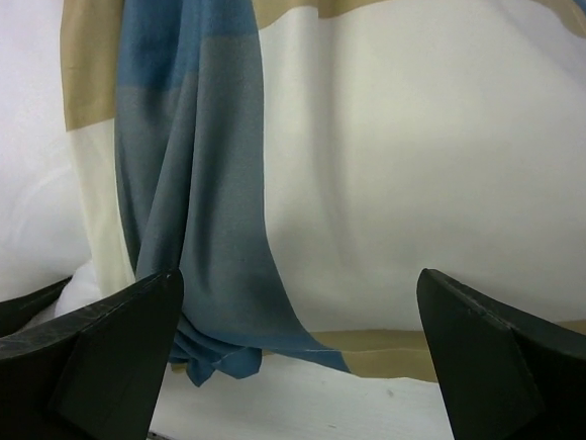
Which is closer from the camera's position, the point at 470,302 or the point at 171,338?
the point at 470,302

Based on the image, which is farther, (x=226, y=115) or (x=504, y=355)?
(x=226, y=115)

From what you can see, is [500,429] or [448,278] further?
[448,278]

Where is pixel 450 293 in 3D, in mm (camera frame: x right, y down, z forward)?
(45, 21, 108)

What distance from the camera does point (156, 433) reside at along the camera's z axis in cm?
39.3

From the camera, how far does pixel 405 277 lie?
0.153m

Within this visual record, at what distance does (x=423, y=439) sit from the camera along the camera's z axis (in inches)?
11.39

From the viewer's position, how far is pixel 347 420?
31.4 centimetres

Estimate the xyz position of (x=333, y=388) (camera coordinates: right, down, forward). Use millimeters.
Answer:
(34, 143, 319)

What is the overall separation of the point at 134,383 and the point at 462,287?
96mm

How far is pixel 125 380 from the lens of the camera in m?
0.099

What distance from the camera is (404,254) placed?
0.151m

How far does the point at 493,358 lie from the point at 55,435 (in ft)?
0.297

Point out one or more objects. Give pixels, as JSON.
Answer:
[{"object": "pillowcase", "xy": [201, 181]}]

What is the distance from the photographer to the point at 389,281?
6.11 inches

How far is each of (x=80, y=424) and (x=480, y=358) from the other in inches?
3.56

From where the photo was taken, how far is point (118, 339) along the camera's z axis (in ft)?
0.315

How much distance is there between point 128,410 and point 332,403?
0.254m
